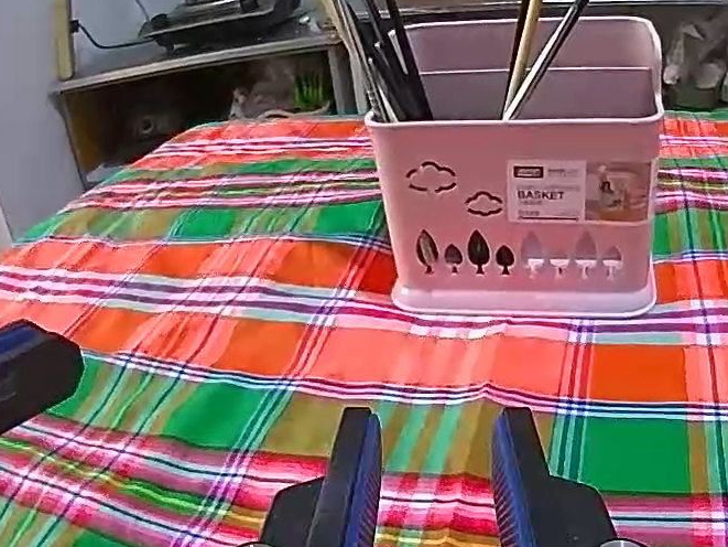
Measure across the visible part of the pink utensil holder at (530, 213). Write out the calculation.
Actual size ~ 13.9 cm
Edges: (378, 167), (656, 167)
Size in pixels = 656 - 378 = 278 px
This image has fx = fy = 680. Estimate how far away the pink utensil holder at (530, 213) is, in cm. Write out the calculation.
Depth = focal length * actual size / size in pixels = 680 * 13.9 / 278 = 34.0 cm
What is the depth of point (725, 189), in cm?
44.3
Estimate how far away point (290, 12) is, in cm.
157.4
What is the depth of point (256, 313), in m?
0.384
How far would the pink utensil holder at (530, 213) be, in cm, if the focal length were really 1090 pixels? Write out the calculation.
Depth = focal length * actual size / size in pixels = 1090 * 13.9 / 278 = 54.5 cm
